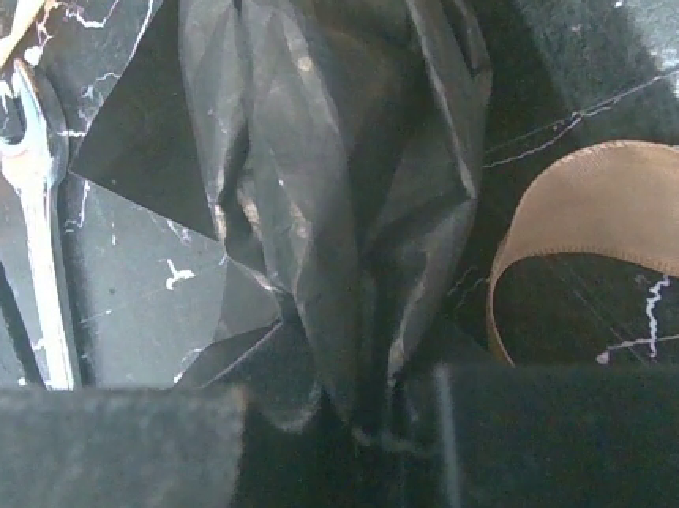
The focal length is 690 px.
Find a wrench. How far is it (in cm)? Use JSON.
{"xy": [32, 156], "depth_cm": 24.7}
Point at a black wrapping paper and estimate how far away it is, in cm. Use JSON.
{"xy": [335, 70], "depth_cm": 8.4}
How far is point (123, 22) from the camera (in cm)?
20.3
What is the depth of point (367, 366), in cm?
7.6
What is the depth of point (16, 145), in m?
0.25
